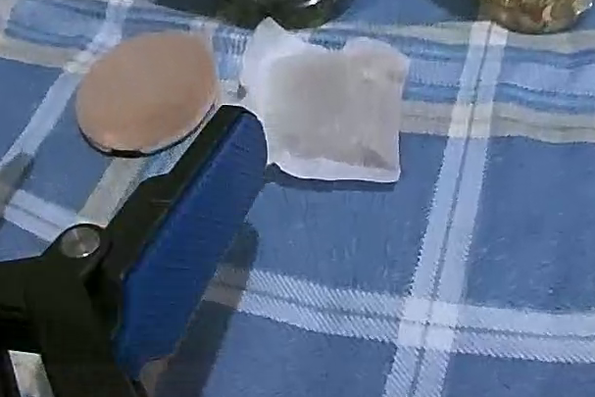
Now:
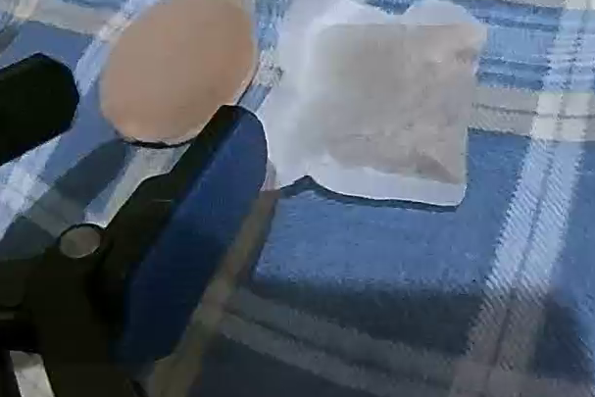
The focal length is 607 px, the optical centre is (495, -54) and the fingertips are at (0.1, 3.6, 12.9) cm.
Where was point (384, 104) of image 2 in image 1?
[332, 112]
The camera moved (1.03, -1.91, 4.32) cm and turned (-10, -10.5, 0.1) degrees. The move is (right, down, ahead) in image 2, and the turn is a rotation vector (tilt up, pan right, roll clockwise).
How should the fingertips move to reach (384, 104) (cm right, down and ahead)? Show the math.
Match in image 1: (332, 112)
Lens distortion: noticeable, but triangulation still works here
Without the rotation = (332, 112) rotated by (10, 10.5, -0.1) degrees = (450, -1)
Shift in y = -1 - 104 = -105 px
Pixels from centre = -1 - (-54) = 53 px
Depth = (focal length * move down - pixels from centre * move ahead) / shift = (607 * (-1.91) - 53 * 4.32) / (-105) = (-1159.37 - 228.96) / (-105) = -1388.33 / (-105) = 13.2 cm
Right of the camera: about -2.5 cm
Down from the camera: about 3.6 cm
Offset = (right, down, depth) - fingertips = (-2.5, 3.6, 13.2) - (0.1, 3.6, 12.9) = (-2.6, 0.0, 0.3) cm
Is that point where the fingertips would close? maybe
